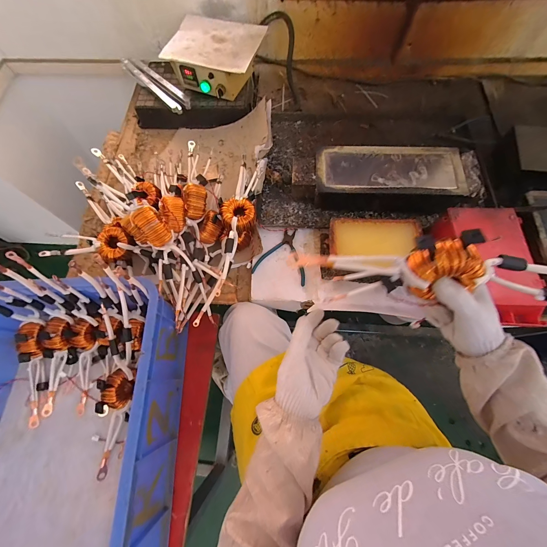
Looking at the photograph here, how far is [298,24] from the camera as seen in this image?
0.766 m

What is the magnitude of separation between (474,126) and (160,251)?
0.960 metres

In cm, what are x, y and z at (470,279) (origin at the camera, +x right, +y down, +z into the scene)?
(22.7, 0.7, 29.5)

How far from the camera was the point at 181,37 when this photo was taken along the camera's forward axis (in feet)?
2.343

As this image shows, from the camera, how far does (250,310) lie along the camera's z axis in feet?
1.850

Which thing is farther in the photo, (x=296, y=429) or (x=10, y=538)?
(x=10, y=538)

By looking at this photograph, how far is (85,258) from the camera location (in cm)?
64.7

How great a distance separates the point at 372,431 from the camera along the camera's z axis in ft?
1.341

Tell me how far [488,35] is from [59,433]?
1.596 meters

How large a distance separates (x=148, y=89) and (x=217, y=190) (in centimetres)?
42.3

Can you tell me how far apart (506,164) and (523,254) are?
0.350 m

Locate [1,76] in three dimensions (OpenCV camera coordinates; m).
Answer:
(-0.930, -0.671, 0.873)

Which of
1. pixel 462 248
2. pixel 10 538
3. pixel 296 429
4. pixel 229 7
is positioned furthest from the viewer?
pixel 229 7

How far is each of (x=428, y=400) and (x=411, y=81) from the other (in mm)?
1321

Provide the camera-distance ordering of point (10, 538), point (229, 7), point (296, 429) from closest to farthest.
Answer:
point (296, 429), point (10, 538), point (229, 7)

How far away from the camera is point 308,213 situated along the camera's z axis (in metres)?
0.664

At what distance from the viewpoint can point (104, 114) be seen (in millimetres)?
1107

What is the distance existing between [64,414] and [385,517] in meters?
0.671

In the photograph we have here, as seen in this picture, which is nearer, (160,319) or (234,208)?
(160,319)

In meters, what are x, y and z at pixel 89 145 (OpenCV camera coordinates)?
(-0.837, -0.583, 1.164)

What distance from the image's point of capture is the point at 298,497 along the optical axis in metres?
0.305

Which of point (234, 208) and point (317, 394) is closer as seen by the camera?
point (317, 394)

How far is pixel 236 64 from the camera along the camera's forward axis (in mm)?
664
